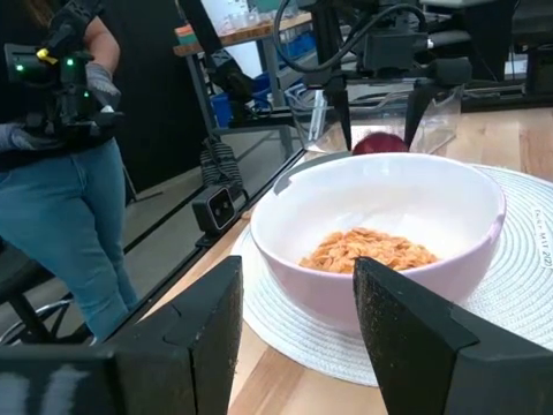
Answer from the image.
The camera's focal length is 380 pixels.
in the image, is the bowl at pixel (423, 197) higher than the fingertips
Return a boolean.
True.
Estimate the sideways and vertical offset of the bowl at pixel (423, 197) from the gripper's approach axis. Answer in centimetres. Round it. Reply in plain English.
To center the bowl at pixel (423, 197) on the tool axis, the gripper moves 13 cm right and 5 cm down.
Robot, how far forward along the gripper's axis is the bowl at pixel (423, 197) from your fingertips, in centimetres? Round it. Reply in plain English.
Only counting the approach direction, the bowl at pixel (423, 197) is forward of the fingertip plane by 22 cm.
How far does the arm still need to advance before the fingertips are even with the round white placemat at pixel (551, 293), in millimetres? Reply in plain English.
Only counting the approach direction, the round white placemat at pixel (551, 293) is forward of the fingertip plane by 150 mm.
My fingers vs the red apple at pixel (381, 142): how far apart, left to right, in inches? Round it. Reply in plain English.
The lateral offset of the red apple at pixel (381, 142) from the gripper fingertips is 5 in right.
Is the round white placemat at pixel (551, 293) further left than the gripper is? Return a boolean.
False
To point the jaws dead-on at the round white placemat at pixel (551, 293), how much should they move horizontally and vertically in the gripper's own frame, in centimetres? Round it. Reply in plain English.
Aligning the claw with the round white placemat at pixel (551, 293) in gripper coordinates takes 21 cm right and 10 cm down.
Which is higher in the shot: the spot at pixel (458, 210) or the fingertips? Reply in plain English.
The spot at pixel (458, 210) is higher in the shot.
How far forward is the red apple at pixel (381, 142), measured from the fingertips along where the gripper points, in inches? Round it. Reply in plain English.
Moving straight along its axis, the tool tip reaches the level of the red apple at pixel (381, 142) after 14 in.
